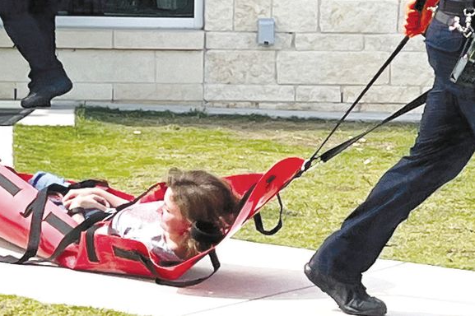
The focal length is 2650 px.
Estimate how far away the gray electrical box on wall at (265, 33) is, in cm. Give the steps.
Edge pixels: (266, 17), (266, 46)
Real size ≈ 19.4 cm
Size in pixels = 46 − 17 = 29 px
Depth = focal length × real size / size in pixels = 2650 × 19.4 / 29 = 1772.8 cm
